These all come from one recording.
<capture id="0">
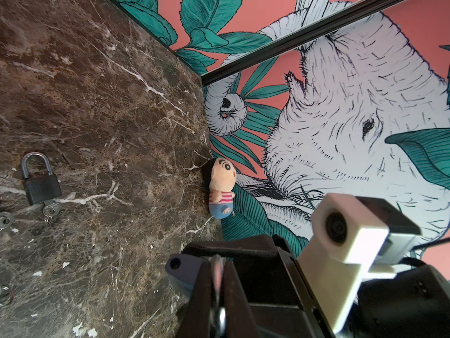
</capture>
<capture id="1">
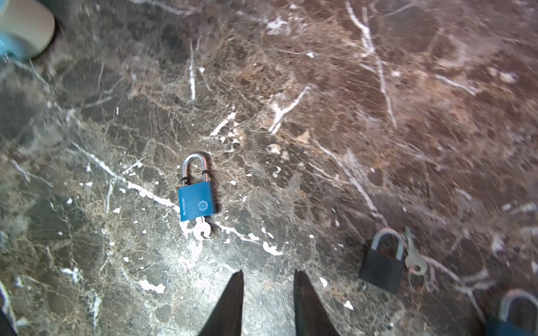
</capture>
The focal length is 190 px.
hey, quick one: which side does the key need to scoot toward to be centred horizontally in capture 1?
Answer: left
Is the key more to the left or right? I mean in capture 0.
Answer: left
